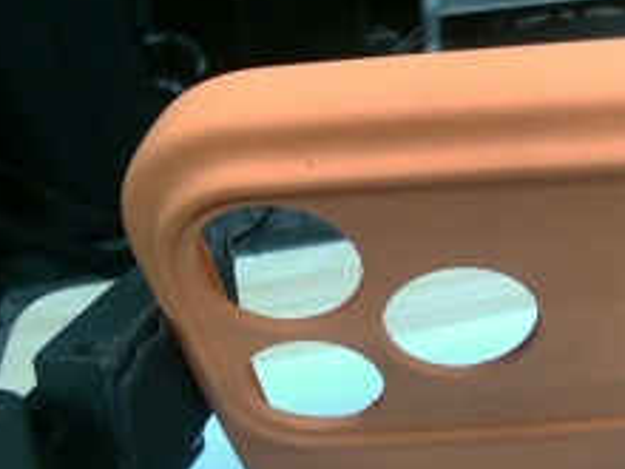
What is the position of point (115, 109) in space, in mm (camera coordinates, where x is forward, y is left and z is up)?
(1176, 345, 224)

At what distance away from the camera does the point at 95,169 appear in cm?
123.7

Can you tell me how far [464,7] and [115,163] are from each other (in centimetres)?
91.6

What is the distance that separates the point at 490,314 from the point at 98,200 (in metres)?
1.085

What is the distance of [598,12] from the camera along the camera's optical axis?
186.6 centimetres

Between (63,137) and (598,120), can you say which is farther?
(63,137)

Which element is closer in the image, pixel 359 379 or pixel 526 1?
pixel 359 379

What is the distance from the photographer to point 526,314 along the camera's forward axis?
1.049 feet

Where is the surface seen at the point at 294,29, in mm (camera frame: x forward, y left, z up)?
(1364, 35, 446)

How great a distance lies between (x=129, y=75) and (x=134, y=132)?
114mm

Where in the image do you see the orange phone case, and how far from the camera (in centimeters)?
[501, 299], 32.9 centimeters

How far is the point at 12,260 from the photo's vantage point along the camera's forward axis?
1.233 meters

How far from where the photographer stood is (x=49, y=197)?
1.226 metres

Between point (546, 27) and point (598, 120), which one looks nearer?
point (598, 120)

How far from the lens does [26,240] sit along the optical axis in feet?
3.886

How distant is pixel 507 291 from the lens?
332mm

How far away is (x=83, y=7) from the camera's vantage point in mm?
1054

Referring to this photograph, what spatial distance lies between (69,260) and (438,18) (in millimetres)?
992
